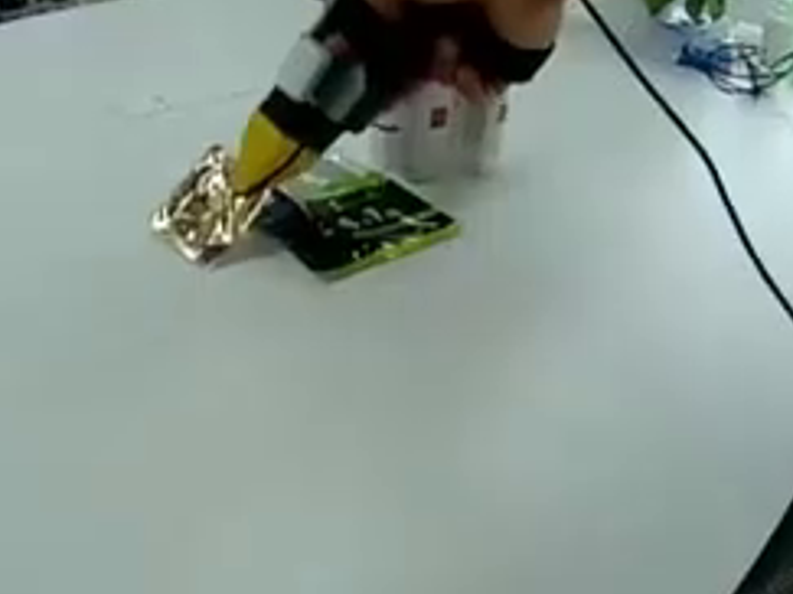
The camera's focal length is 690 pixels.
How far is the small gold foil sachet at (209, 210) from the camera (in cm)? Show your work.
Physical size ~ 4.9 cm
Endpoints: (177, 246), (234, 183)
Size in the image = sqrt((234 - 177)**2 + (246 - 183)**2) = 85 px
Distance = focal length * physical size / size in the image = 690 * 4.9 / 85 = 39.8 cm
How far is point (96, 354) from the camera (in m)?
0.304
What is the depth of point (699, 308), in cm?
39.0
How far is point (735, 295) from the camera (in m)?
0.408
